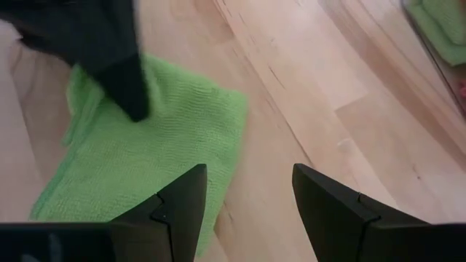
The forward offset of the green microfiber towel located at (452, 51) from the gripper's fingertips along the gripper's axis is 15 cm.
